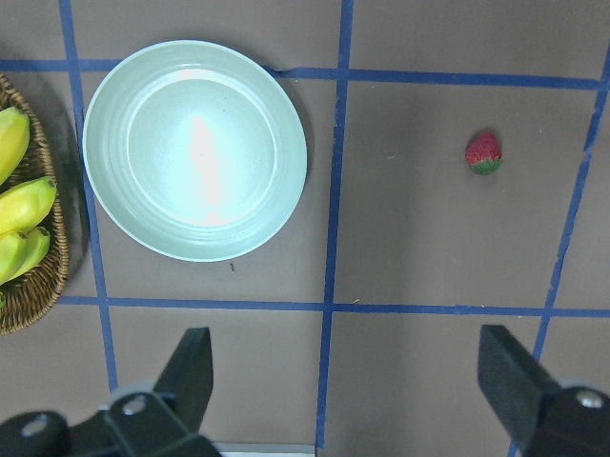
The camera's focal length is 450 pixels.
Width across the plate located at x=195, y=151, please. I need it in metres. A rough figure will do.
0.19
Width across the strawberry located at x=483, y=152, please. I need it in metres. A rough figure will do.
0.03
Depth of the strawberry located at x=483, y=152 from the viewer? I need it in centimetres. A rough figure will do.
40
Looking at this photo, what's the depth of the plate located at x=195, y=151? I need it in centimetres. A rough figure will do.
41
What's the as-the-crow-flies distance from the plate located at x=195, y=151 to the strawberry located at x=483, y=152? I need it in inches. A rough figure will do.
10
